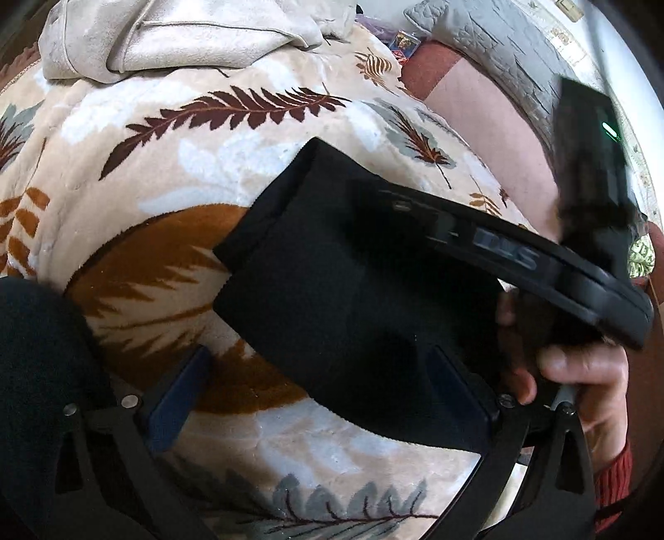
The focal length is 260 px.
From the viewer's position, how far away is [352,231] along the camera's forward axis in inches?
5.39

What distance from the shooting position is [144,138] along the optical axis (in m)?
0.116

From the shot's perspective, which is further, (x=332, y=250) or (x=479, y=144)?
(x=479, y=144)

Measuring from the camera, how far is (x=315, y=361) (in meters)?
0.111

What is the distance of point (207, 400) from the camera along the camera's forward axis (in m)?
0.093

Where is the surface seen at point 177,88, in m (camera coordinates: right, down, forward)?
(-0.108, -0.140, 0.135)

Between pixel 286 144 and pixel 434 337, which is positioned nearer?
pixel 434 337

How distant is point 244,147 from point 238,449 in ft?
0.564

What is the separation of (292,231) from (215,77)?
163 mm

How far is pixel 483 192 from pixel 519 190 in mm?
277

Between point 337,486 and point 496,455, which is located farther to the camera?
point 337,486

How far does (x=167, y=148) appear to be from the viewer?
0.123 meters

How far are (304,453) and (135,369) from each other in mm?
86

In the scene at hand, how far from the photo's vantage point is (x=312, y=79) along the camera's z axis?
0.230 metres

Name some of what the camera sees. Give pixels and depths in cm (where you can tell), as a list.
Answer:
- black pants [332, 290]: 12.2 cm
- grey quilted cover [498, 45]
- crumpled beige garment [186, 37]
- leaf-patterned blanket [174, 158]: 12.4 cm

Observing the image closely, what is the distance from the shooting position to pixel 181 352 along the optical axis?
95 mm

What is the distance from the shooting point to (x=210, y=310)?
4.24 inches

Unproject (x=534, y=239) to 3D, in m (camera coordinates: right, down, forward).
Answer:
(0.069, -0.010, 0.060)
